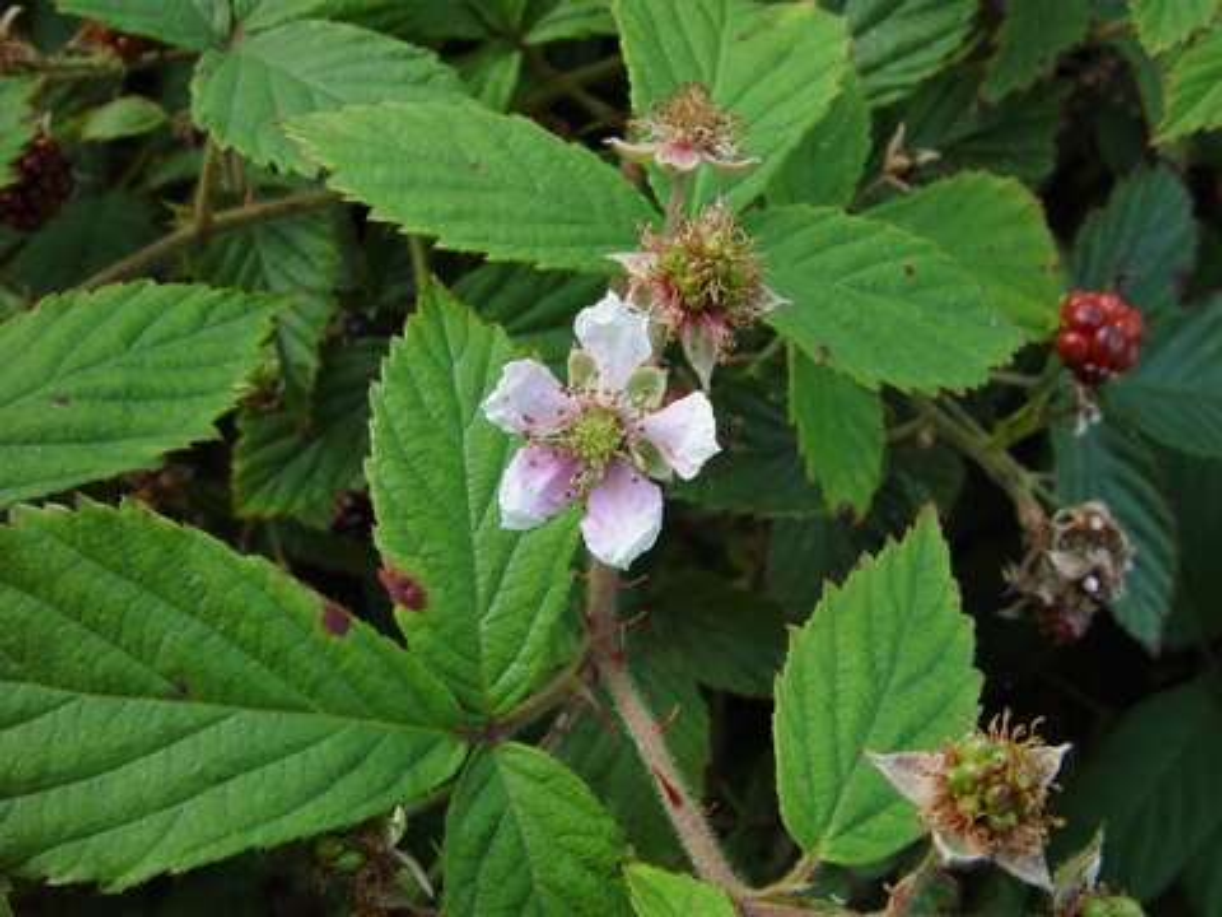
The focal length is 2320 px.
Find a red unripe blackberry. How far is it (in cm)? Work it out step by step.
Pixel: (1098, 334)
Edge pixels: (1095, 291), (1101, 380)
Size in pixels = √((1101 − 1095)² + (380 − 291)²) = 89 px
Physical size ≈ 1.2 cm
Distance = focal length × physical size ÷ size in pixels = 2320 × 1.2 ÷ 89 = 31.3 cm
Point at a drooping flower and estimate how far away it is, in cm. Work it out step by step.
Pixel: (599, 434)
Edge pixels: (591, 551), (612, 294)
Size in pixels = √((612 − 591)² + (551 − 294)²) = 258 px
Physical size ≈ 2.7 cm
Distance = focal length × physical size ÷ size in pixels = 2320 × 2.7 ÷ 258 = 24.3 cm
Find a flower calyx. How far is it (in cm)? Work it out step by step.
Pixel: (686, 133)
Edge pixels: (609, 141), (737, 136)
Size in pixels = √((737 − 609)² + (141 − 136)²) = 128 px
Physical size ≈ 1.4 cm
Distance = focal length × physical size ÷ size in pixels = 2320 × 1.4 ÷ 128 = 25.4 cm
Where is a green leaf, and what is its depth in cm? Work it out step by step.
Pixel: (464, 513)
Edge pixels: (428, 289), (500, 711)
Size in pixels = √((500 − 428)² + (711 − 289)²) = 428 px
Physical size ≈ 4.4 cm
Distance = focal length × physical size ÷ size in pixels = 2320 × 4.4 ÷ 428 = 23.9 cm
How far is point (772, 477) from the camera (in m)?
0.31
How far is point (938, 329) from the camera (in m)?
0.27
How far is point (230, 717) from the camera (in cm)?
22.8
